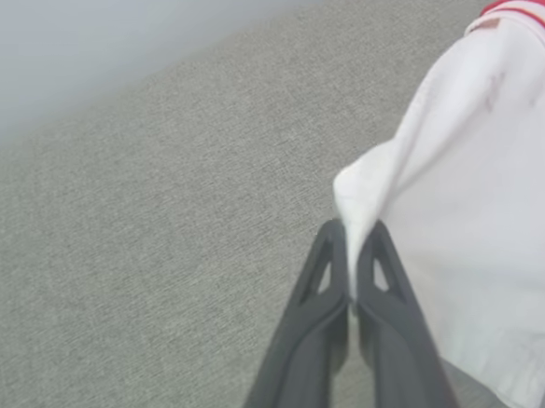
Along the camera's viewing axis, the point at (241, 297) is 244 millimetres out.
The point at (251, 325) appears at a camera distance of 235 millimetres.
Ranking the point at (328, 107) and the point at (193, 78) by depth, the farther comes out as the point at (193, 78).
